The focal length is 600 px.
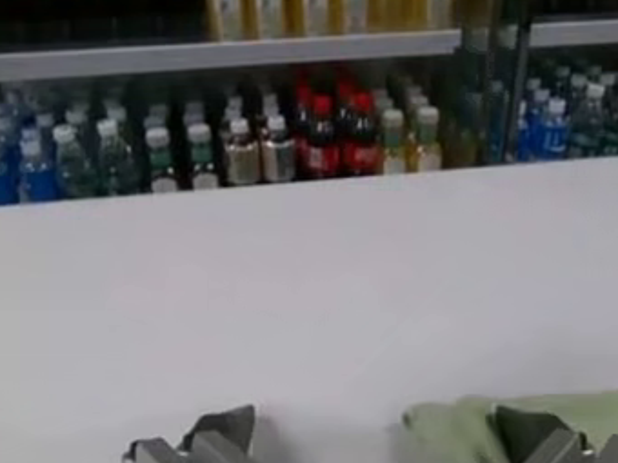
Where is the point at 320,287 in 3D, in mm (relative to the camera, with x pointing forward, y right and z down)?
(307, 6, 29)

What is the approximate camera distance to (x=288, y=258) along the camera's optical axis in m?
0.33

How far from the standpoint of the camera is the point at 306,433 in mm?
229

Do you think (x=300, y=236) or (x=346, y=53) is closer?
(x=300, y=236)

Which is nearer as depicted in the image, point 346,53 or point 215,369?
point 215,369

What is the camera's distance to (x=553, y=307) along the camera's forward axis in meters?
0.29

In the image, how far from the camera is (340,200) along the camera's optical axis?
0.39 m

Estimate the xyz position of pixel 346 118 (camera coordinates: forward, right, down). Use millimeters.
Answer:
(1138, 71, -209)

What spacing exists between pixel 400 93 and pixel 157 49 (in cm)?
50.9

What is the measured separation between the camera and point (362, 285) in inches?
12.10

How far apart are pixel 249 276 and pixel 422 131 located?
0.91m

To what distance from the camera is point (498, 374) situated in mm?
251

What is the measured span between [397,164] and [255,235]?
2.834 feet

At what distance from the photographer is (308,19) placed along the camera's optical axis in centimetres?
104.5

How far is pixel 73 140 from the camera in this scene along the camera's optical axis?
1.06 meters

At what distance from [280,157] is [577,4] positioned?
0.62 meters

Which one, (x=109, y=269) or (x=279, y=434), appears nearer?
(x=279, y=434)

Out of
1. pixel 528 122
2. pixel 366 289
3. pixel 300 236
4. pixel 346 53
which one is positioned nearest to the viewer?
pixel 366 289

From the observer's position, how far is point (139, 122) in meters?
1.17

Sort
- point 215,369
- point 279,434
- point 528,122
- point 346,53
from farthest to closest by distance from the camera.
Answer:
point 528,122 → point 346,53 → point 215,369 → point 279,434

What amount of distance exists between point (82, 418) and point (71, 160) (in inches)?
36.07

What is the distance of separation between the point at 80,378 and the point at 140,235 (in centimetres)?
11.6

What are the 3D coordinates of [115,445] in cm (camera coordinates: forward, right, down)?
(22.8, -7.4, 8.2)
